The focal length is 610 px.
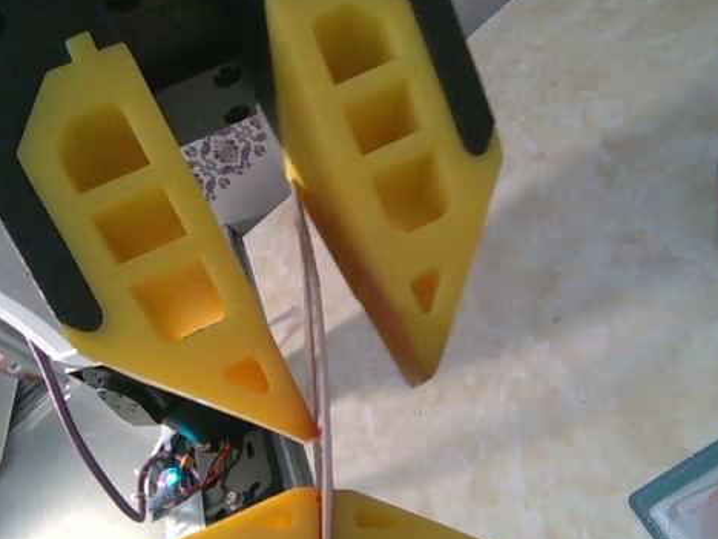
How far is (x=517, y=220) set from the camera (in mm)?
453

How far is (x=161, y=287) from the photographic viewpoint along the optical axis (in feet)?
0.283

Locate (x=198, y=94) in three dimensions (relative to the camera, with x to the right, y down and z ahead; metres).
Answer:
(-0.035, -0.038, 0.130)

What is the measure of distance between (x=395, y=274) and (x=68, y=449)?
69.2 centimetres

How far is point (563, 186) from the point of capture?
445mm

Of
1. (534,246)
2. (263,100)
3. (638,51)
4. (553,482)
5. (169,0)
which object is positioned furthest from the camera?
(638,51)

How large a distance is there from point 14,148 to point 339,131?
0.148 ft

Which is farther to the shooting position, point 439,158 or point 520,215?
point 520,215

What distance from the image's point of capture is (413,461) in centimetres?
37.6

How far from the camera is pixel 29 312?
1.193ft

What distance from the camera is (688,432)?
0.295 m

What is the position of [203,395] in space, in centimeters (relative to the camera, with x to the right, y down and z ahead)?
(-2.2, 1.8, 8.5)

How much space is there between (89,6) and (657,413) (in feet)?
1.021

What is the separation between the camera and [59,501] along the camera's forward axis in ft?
1.987

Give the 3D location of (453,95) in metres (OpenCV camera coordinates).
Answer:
(0.014, -0.026, 0.092)

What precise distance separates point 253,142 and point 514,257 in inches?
15.79

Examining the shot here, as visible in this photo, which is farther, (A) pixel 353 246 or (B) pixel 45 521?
(B) pixel 45 521

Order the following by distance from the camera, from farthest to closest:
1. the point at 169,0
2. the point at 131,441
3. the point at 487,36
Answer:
1. the point at 487,36
2. the point at 131,441
3. the point at 169,0

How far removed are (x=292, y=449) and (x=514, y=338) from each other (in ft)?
0.600

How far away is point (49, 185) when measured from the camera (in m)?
0.080

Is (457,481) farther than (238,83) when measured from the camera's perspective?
Yes

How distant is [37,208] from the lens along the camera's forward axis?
0.261 ft

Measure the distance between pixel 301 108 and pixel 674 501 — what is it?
26.7 cm
